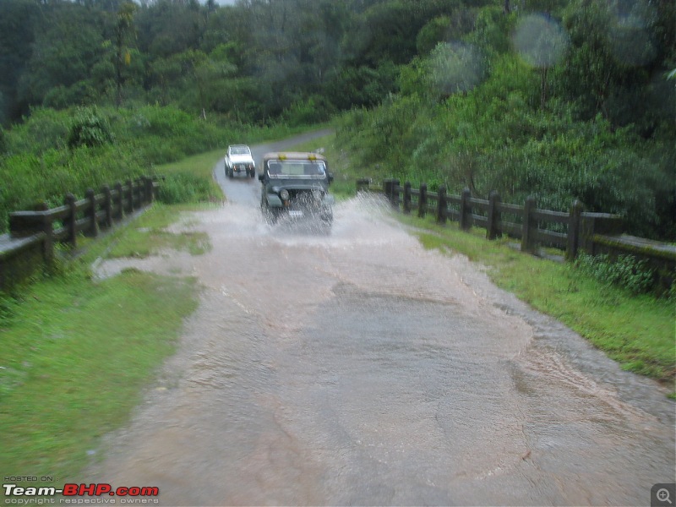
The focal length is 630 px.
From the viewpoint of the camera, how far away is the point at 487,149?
23969 millimetres

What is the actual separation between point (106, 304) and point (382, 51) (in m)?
61.4

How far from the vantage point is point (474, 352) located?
6996 mm

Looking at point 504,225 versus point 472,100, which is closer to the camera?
point 504,225

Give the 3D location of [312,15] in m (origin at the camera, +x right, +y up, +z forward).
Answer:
(-2.88, 26.60, 70.88)

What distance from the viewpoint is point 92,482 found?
4105 millimetres

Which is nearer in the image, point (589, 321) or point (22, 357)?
point (22, 357)

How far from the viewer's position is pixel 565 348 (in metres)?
7.23

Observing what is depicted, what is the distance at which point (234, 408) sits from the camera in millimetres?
5398

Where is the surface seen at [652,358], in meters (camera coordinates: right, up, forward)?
(3.32, -1.11, 6.70)

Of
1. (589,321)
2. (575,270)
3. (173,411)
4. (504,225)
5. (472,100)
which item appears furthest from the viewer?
(472,100)

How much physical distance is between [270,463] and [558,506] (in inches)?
76.1

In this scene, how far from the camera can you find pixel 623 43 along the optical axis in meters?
22.2

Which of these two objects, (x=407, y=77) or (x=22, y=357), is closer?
(x=22, y=357)

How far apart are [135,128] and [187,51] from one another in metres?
30.5

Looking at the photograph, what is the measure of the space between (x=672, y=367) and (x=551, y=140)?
18.1 metres

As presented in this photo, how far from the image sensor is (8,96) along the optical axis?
6800 cm

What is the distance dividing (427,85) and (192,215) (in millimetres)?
21691

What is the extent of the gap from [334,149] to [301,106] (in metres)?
23.4

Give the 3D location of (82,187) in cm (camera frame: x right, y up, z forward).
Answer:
(-745, 193, 1848)

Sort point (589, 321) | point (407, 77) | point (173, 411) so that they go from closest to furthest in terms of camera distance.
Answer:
point (173, 411), point (589, 321), point (407, 77)

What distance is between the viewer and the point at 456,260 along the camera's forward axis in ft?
40.1

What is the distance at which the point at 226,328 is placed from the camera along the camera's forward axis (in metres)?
7.67
